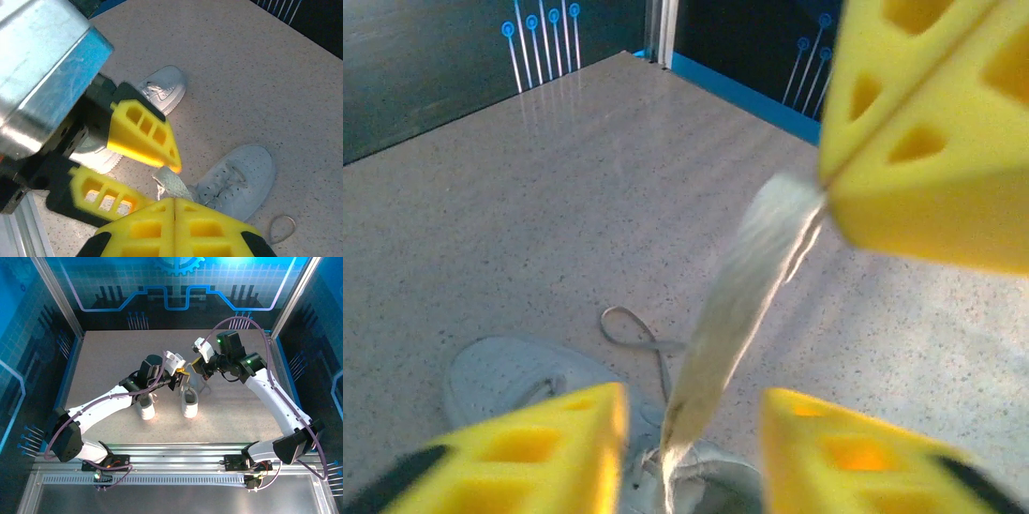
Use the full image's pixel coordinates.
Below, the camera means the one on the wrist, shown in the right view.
If I'm looking through this camera, how far away is the point at <369, 181>? Don't use digits. forty-four centimetres
Hey, which is nearer the camera, the point at <874, 344> or the point at <600, 30>? the point at <874, 344>
Which sits closer to the camera, the point at <725, 74> or the point at <857, 394>, in this frame? the point at <857, 394>
What is the distance between the camera and the point at <753, 403>? Don't use digits. thirty-four centimetres
Give me the range from the camera to the point at <655, 23>. Don't use digits. seventy centimetres
Estimate how far the point at <600, 30> lies from the point at <655, 23> in the physical scene. Don't use digits. eleven centimetres
how far is the point at <753, 403> from the point at <725, 74> in real life
Don't use digits. fifty-seven centimetres
